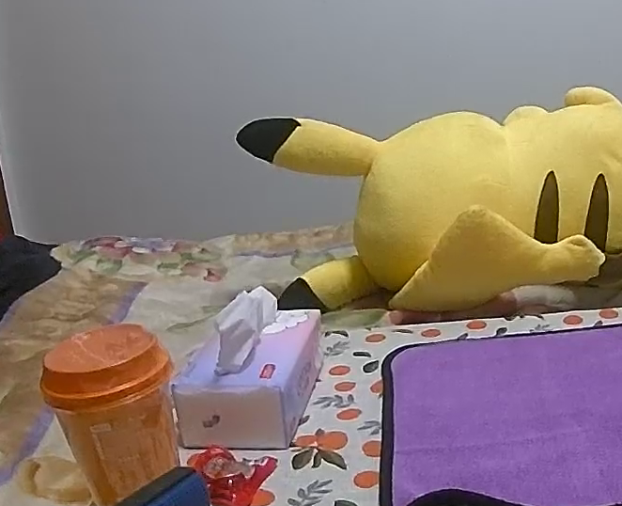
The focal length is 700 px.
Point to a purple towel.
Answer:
(565, 414)

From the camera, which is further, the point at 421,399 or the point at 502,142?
the point at 502,142

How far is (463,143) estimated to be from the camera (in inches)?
31.91

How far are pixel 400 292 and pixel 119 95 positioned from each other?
1400 millimetres

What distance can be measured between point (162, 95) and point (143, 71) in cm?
9.0

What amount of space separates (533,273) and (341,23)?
1.263 m

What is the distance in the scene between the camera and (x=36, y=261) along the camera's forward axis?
100.6 cm

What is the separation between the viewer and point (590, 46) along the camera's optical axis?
1.745 m

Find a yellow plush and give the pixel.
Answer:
(508, 216)

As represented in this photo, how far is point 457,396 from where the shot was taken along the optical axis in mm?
571

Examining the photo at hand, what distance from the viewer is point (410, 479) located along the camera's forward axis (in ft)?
1.521

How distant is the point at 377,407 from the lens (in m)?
0.581

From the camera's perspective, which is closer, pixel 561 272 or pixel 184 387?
pixel 184 387

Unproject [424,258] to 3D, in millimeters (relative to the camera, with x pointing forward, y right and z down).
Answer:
(788, 128, 6)

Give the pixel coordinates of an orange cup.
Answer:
(114, 414)

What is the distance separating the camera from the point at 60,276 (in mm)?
991

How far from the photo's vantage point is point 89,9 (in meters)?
1.876

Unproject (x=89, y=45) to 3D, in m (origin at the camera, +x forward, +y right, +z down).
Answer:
(1.905, -0.658, -0.600)

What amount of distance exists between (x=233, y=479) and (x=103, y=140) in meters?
1.675

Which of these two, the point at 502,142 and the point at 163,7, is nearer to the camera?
the point at 502,142
